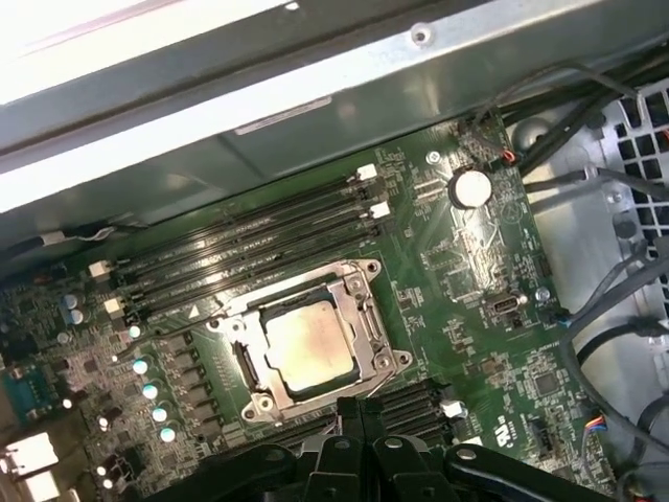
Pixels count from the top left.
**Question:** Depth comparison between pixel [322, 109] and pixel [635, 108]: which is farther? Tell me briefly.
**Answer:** Pixel [635, 108] sits farther back.

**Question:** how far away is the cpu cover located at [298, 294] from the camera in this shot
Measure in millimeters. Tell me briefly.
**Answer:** Depth: 229 millimetres.

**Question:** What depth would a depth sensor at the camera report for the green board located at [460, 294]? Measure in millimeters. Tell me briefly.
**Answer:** 237 millimetres from the camera.

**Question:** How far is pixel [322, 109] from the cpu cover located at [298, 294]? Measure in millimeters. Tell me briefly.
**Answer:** The distance is about 120 millimetres.

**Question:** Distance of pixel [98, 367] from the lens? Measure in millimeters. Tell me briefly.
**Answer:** That's 233 millimetres.

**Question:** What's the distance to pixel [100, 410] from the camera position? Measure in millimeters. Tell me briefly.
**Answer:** The camera is 234 millimetres from pixel [100, 410].

